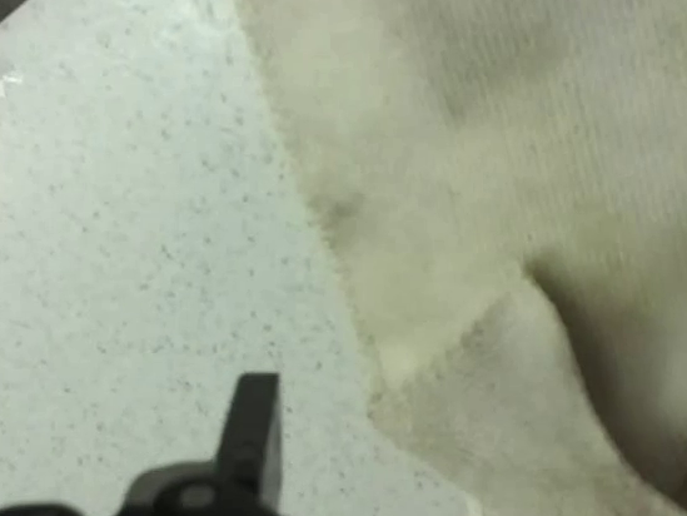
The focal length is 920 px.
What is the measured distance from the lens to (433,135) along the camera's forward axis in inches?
8.19

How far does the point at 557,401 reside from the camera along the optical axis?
199 mm

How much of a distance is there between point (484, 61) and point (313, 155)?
50mm

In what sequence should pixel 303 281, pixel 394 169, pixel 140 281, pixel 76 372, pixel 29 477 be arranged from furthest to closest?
pixel 29 477, pixel 76 372, pixel 140 281, pixel 303 281, pixel 394 169

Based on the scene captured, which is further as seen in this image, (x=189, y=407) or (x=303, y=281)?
(x=189, y=407)

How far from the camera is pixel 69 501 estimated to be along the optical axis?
13.21 inches

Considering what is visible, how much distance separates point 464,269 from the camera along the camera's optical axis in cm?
21.6

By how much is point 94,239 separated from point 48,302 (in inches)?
1.40

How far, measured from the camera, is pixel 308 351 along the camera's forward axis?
0.839 ft

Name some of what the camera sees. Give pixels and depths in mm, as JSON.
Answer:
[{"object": "towel", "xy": [542, 84], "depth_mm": 193}]

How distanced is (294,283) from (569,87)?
94mm

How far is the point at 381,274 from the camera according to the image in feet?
0.751

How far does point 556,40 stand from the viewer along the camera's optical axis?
0.188 m

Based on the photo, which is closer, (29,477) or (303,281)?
(303,281)

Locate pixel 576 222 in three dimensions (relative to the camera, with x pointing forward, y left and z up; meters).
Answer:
(0.199, -0.051, 0.008)

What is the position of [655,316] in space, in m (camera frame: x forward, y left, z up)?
(0.197, -0.067, -0.013)

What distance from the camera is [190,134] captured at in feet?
0.818

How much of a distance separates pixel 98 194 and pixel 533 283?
13.6 cm
